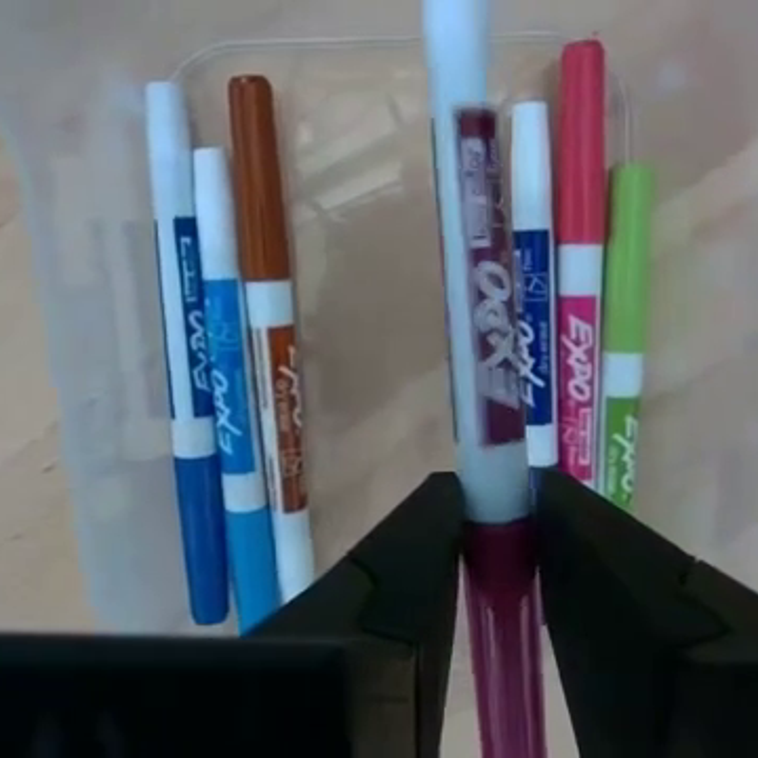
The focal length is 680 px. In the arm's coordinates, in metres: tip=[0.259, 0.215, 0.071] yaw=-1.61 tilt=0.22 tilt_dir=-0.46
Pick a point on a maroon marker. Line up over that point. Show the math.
Maroon marker: at (487, 401)
Spot straight below the gripper: (479, 505)
Error right in the image: about -0.002 m
Error up in the image: about 0.019 m
Image right, in the arm's axes = (cos(yaw), sin(yaw)) = (cos(-1.61), sin(-1.61)) = (-0.039, -0.999)
Image up, in the arm's axes = (-sin(yaw), cos(yaw)) = (0.999, -0.039)
Move = error right * image right + error up * image up = -0.002 * (-0.039, -0.999) + 0.019 * (0.999, -0.039) = (0.019, 0.001) m
Goal = tip + move = (0.259, 0.215) + (0.019, 0.001) = (0.278, 0.216) m
Distance to move = sqrt(0.019^2 + 0.001^2) = 0.019 m
Lined up to begin with (within 0.02 m)? 0.019 < 0.02, so yes
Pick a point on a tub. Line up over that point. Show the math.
Tub: at (53, 251)
Spot straight below the gripper: (479, 505)
Error right in the image: about -0.095 m
Error up in the image: about 0.043 m
Image right, in the arm's axes = (cos(yaw), sin(yaw)) = (cos(-1.61), sin(-1.61)) = (-0.039, -0.999)
Image up, in the arm's axes = (-sin(yaw), cos(yaw)) = (0.999, -0.039)
Move = error right * image right + error up * image up = -0.095 * (-0.039, -0.999) + 0.043 * (0.999, -0.039) = (0.047, 0.093) m
Goal = tip + move = (0.259, 0.215) + (0.047, 0.093) = (0.306, 0.308) m
Distance to move = sqrt(0.047^2 + 0.093^2) = 0.104 m
Lined up to begin with (within 0.02 m)? 0.104 >= 0.02, so no
